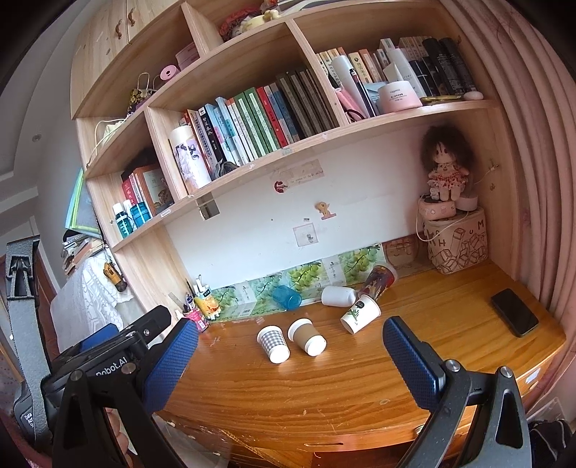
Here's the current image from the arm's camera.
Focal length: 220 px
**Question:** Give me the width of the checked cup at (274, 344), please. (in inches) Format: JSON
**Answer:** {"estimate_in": 2.4}

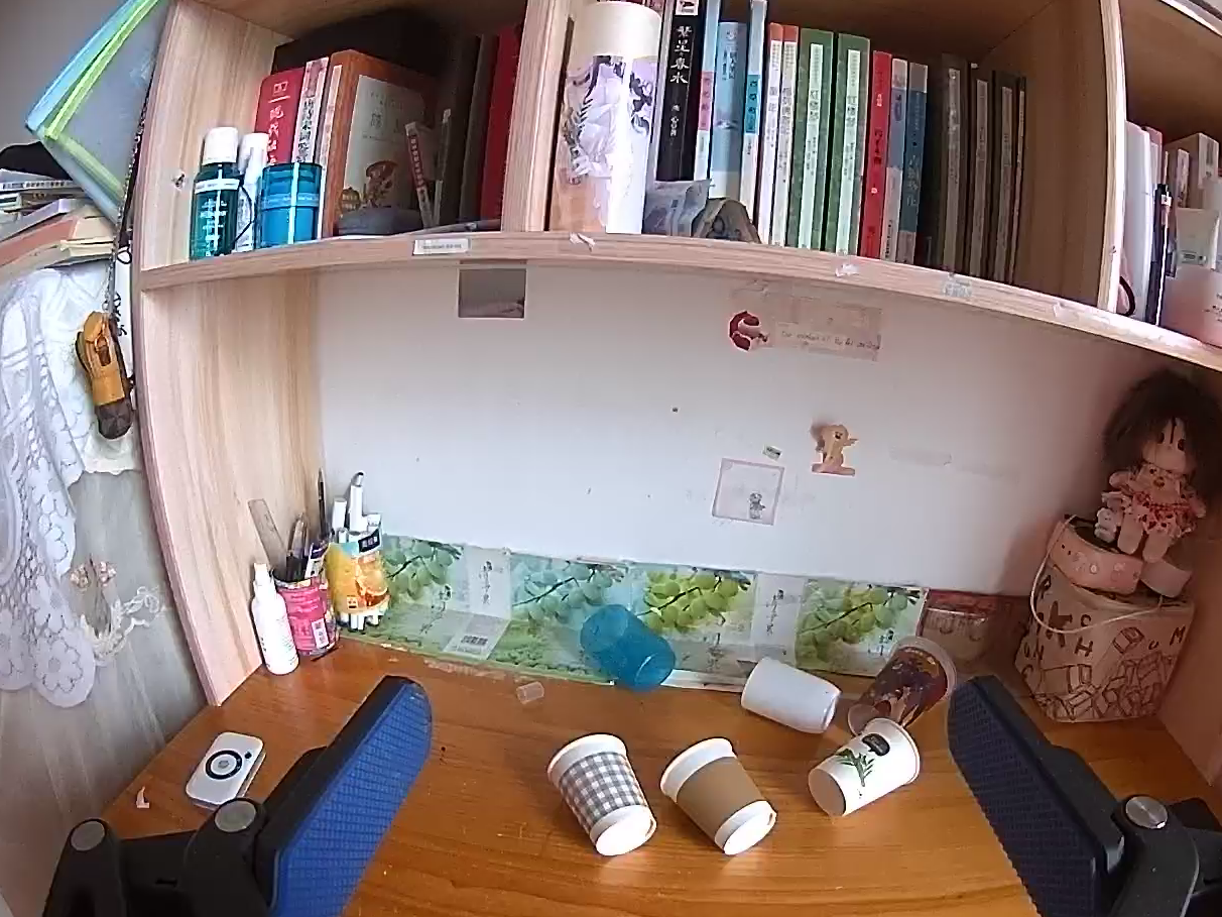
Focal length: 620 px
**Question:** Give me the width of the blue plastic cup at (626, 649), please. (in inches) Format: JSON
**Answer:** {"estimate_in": 3.0}

